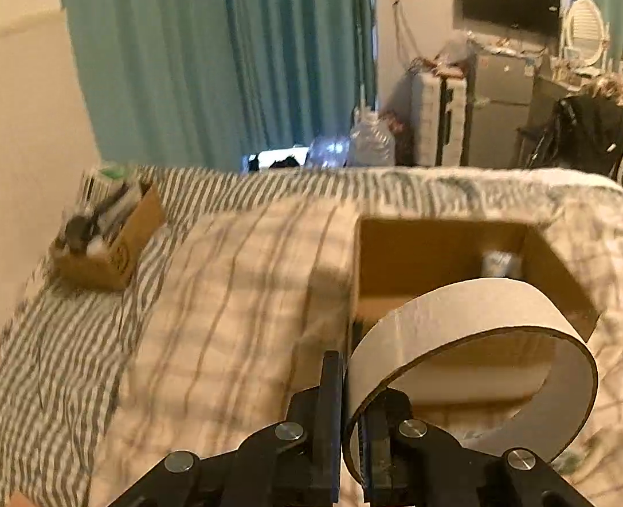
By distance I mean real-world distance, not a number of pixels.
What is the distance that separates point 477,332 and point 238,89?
97.69 inches

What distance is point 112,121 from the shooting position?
35.46 inches

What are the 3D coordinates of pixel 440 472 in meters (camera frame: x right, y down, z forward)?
(0.026, 0.045, 0.059)

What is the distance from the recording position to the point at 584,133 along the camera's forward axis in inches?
43.25

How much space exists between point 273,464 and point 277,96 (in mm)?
2500

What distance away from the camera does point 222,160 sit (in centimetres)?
194.0

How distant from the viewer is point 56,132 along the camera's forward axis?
0.624 metres

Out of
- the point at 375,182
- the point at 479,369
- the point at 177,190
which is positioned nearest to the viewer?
the point at 479,369

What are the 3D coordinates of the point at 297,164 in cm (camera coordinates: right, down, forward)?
(-9.3, -56.6, 219.8)

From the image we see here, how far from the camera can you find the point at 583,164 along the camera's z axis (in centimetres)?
116.3

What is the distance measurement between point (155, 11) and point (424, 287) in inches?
55.55

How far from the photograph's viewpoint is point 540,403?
112mm

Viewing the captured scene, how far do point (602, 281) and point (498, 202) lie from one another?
23.4 centimetres

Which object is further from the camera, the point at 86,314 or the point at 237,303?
the point at 86,314

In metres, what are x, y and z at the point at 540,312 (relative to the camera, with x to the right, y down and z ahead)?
(0.064, 0.016, 0.083)

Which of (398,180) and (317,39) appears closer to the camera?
(398,180)

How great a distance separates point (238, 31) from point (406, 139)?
1310 millimetres

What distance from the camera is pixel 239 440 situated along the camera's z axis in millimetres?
276

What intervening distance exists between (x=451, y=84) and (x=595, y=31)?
1.381m

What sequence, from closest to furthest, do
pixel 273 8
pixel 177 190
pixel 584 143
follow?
pixel 177 190 → pixel 584 143 → pixel 273 8

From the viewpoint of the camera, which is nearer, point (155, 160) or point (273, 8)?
point (155, 160)

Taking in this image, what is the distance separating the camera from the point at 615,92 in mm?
1007

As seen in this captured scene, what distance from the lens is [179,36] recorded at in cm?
128.7
